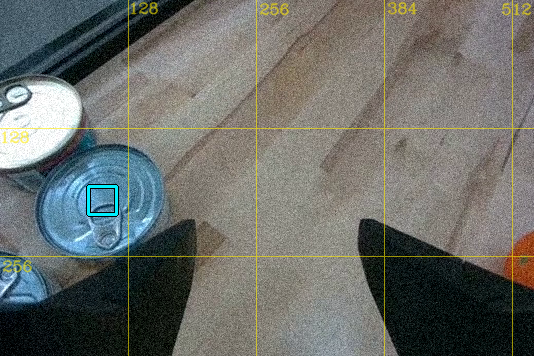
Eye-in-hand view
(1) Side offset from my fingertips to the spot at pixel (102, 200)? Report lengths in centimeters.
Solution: Measured sideways from the fingers, the position of the spot at pixel (102, 200) is 11.1 cm to the left.
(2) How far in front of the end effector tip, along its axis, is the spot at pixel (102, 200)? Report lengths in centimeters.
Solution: Along where the gripper points, the separation between its tips and the spot at pixel (102, 200) is 11.0 cm.
